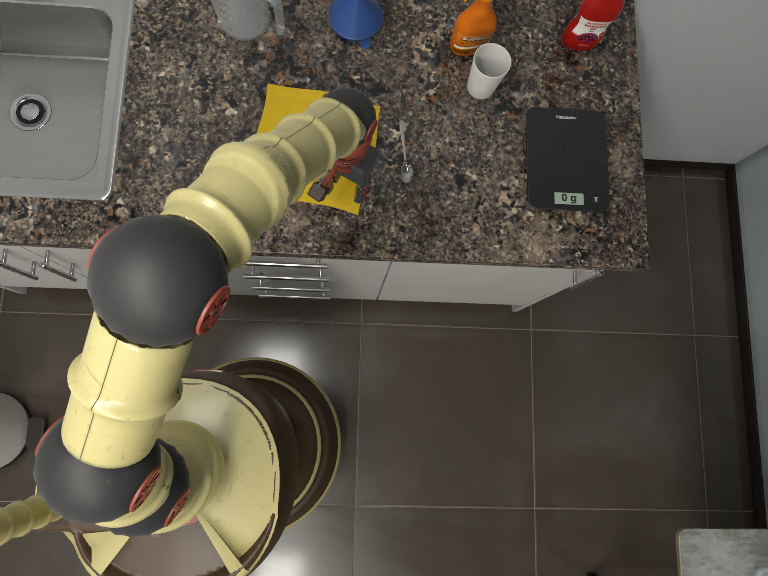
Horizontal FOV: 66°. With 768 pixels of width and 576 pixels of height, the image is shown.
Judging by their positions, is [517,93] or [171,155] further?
[517,93]

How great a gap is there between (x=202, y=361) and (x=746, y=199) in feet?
6.606

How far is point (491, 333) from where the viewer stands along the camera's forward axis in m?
2.068

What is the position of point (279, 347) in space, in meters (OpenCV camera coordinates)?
(-0.357, 0.203, 2.006)

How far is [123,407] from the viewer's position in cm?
50.1

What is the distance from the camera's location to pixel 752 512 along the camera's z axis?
6.637 ft

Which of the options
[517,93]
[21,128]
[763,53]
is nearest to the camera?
[517,93]

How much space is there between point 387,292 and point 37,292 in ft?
3.932

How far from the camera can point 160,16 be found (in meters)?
1.210

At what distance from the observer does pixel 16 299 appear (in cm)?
197.1

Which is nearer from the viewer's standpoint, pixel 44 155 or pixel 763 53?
pixel 44 155

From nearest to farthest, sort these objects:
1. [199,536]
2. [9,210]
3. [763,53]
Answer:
1. [199,536]
2. [9,210]
3. [763,53]

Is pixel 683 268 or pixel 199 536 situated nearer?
pixel 199 536

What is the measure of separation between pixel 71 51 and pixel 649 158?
6.196 feet

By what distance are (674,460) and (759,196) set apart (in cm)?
97.1

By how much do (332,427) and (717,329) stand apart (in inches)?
56.45

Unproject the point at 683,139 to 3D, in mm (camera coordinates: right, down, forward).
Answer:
(1024, -508, 2008)

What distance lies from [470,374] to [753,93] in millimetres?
1205

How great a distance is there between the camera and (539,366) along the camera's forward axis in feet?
6.758

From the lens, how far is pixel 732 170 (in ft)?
7.217

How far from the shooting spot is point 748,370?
2.072 meters

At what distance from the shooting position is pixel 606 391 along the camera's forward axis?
2.061 meters

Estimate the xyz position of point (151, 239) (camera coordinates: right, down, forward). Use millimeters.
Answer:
(-177, -37, 448)
